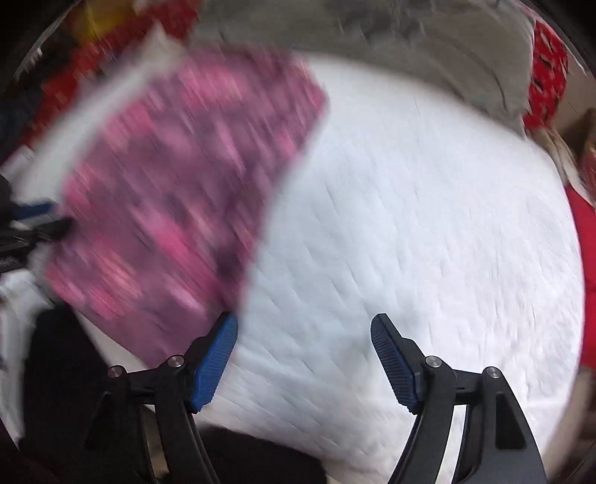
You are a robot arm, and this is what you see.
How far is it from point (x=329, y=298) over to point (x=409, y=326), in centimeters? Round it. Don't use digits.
Six centimetres
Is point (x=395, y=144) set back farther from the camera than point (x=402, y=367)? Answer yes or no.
Yes
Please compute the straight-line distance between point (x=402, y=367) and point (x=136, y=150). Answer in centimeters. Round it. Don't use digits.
Twenty-one centimetres
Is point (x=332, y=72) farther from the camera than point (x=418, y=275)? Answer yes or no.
Yes
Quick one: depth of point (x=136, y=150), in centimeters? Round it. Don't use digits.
Thirteen centimetres
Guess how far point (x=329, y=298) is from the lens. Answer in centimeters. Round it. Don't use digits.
Thirteen centimetres
